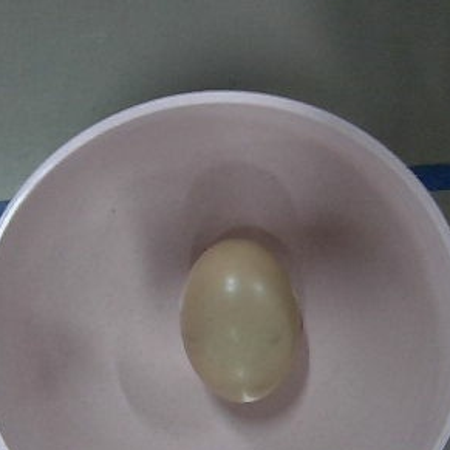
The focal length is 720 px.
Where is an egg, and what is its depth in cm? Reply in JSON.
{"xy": [242, 323], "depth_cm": 24.2}
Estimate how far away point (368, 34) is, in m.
0.261
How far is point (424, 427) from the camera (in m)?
0.225
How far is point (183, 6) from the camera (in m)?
0.258
